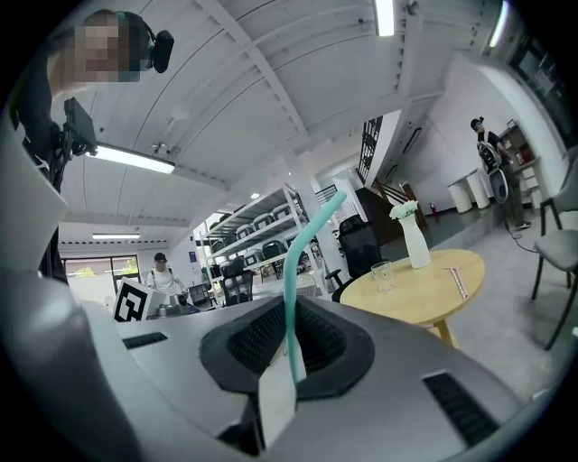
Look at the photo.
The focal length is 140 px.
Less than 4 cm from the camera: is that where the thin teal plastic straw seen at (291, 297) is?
no
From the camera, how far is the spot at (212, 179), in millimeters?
about 2397 mm
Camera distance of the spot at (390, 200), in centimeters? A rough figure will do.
about 457 cm
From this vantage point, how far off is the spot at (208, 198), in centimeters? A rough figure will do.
about 293 cm
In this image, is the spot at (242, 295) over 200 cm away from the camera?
no
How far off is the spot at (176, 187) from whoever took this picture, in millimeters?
about 2134 mm
